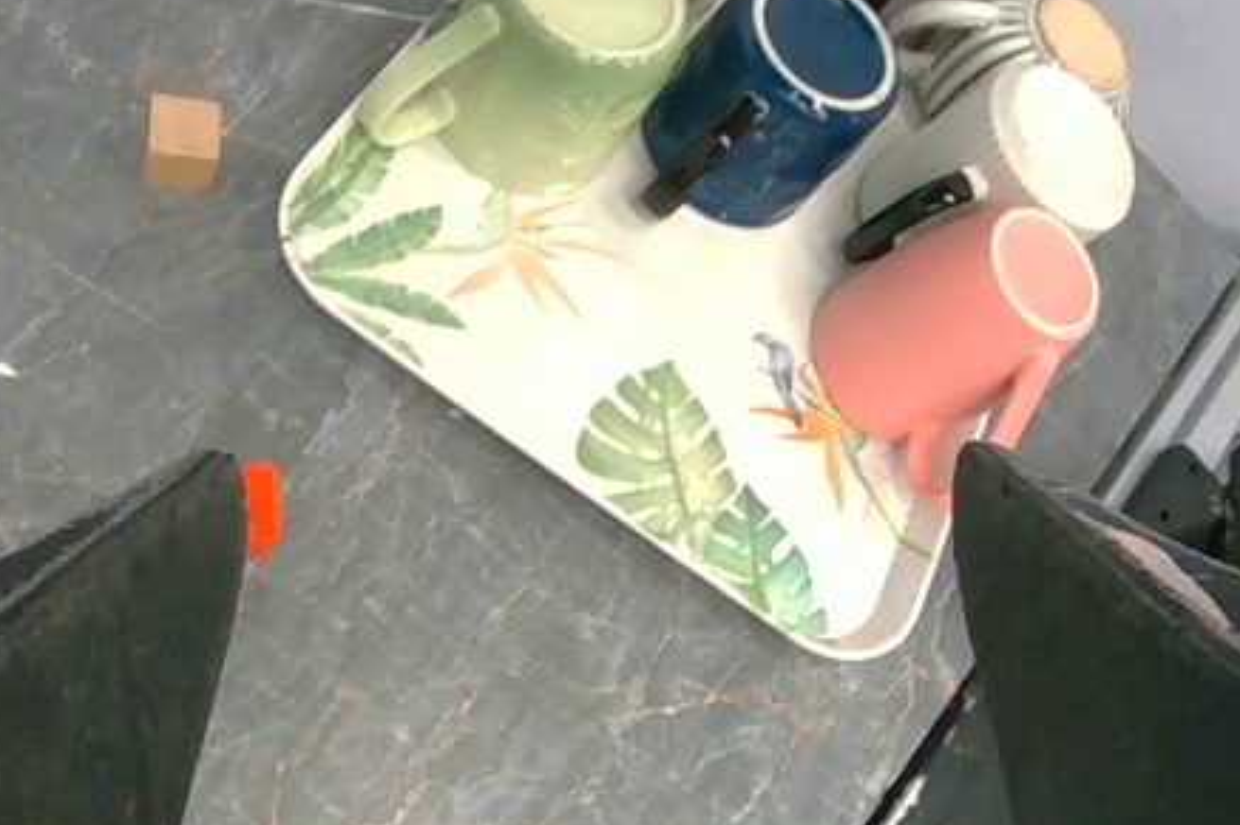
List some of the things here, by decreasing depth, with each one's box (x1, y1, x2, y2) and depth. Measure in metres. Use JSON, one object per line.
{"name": "white mug", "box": [846, 62, 1135, 264], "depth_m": 0.531}
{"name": "white leaf-print tray", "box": [278, 111, 948, 661], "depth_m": 0.514}
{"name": "pink mug", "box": [812, 207, 1101, 502], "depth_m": 0.481}
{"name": "wooden cube", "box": [145, 94, 221, 190], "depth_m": 0.444}

